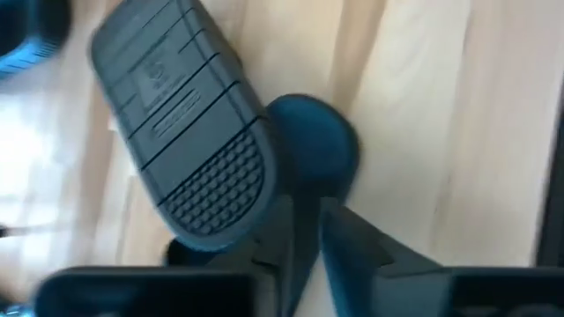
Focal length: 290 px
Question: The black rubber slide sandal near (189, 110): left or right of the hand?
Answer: left

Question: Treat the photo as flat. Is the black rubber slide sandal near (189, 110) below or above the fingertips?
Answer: above

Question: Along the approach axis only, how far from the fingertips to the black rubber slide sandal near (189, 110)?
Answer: ~75 mm

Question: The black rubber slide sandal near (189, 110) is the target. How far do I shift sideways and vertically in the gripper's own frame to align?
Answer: left: 68 mm / up: 25 mm

